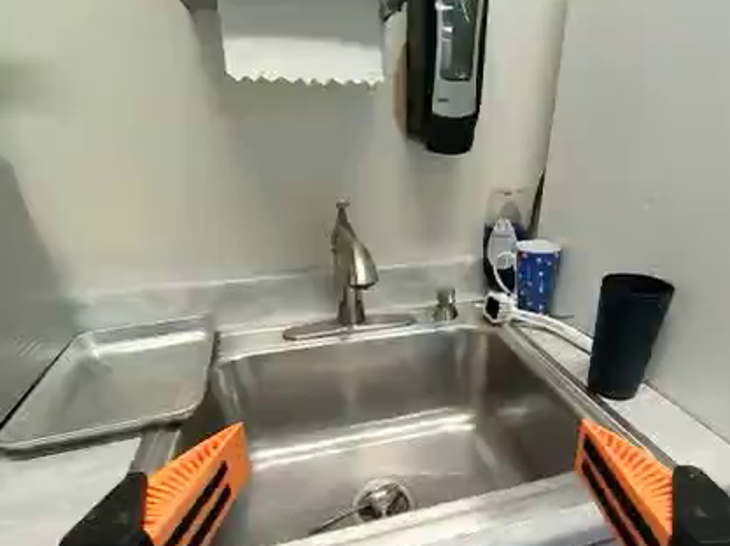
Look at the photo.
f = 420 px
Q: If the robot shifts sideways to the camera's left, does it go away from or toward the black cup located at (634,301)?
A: away from
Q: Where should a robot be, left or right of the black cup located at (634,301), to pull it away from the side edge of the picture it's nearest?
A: left
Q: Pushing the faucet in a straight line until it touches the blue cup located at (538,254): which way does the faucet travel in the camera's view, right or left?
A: right
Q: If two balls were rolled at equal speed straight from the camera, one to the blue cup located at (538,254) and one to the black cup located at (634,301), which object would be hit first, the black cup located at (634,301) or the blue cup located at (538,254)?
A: the black cup
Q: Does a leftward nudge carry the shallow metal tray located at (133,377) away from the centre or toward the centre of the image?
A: away from the centre
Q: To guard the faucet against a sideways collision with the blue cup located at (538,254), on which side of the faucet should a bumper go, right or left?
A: right
